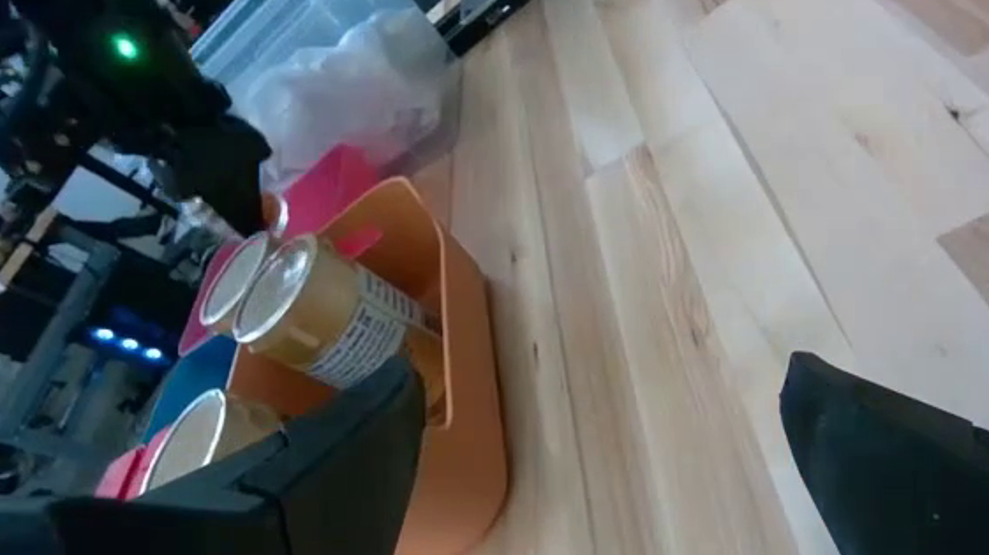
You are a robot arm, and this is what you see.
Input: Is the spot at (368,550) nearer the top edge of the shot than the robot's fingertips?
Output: No.
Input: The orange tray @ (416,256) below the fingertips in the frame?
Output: No.
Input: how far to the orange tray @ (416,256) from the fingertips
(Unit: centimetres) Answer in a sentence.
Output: That's about 28.5 centimetres.
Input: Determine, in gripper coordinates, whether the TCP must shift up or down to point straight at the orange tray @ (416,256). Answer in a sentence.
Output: Move down.
